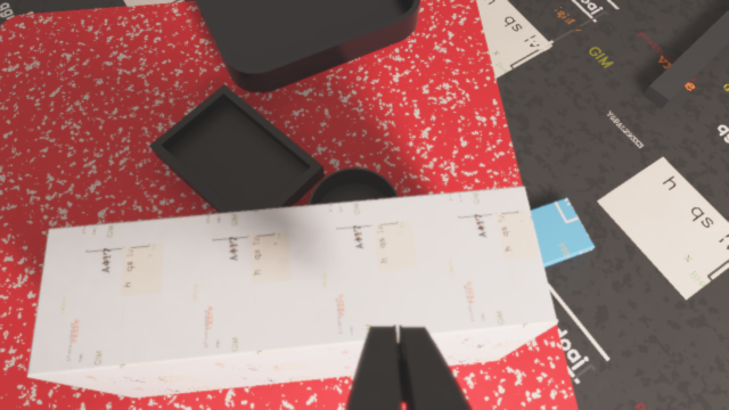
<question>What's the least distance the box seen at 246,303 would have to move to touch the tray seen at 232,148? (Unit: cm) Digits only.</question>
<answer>2</answer>
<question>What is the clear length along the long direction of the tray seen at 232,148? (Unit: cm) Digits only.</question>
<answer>8</answer>
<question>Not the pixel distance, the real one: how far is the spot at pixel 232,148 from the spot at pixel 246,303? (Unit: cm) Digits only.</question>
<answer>16</answer>
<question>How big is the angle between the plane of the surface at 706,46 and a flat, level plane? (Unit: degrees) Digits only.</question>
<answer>0</answer>
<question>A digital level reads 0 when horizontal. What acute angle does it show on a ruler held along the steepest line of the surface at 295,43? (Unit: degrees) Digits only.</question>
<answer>0</answer>
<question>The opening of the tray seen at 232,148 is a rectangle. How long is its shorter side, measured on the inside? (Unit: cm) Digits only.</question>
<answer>5</answer>
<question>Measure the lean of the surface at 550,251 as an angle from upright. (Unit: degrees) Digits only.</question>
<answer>90</answer>
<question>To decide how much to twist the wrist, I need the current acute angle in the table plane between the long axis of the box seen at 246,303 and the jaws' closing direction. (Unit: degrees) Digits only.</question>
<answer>7</answer>
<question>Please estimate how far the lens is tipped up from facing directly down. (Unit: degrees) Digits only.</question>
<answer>24</answer>
